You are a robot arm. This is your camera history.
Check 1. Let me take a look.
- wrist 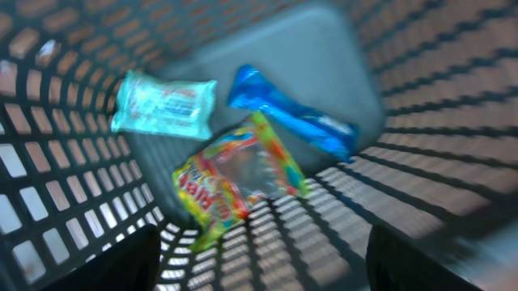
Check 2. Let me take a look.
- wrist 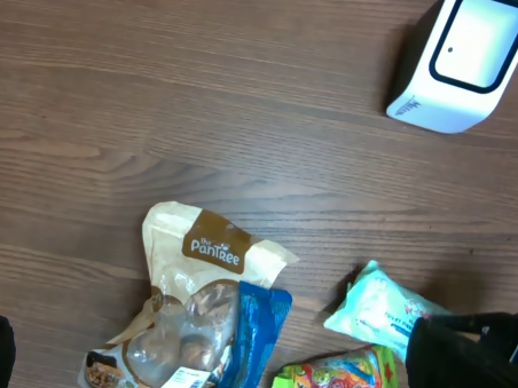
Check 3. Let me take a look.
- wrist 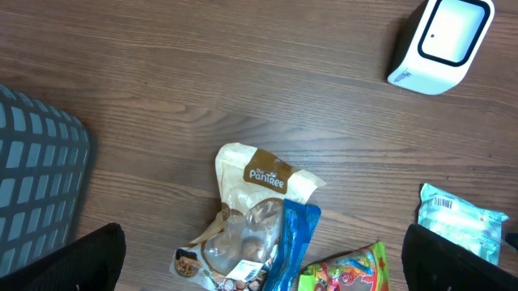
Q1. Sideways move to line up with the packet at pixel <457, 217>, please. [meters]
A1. Right by 0.30 m.

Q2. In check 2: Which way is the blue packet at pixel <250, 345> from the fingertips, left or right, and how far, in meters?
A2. Right by 0.04 m.

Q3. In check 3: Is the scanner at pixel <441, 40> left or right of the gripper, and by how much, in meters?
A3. Right by 0.25 m.

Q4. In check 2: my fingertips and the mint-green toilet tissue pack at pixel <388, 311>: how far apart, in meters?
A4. About 0.35 m.

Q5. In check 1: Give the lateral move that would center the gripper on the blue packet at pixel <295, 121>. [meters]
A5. Right by 0.05 m.

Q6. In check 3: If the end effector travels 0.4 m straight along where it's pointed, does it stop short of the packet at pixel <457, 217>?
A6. No.

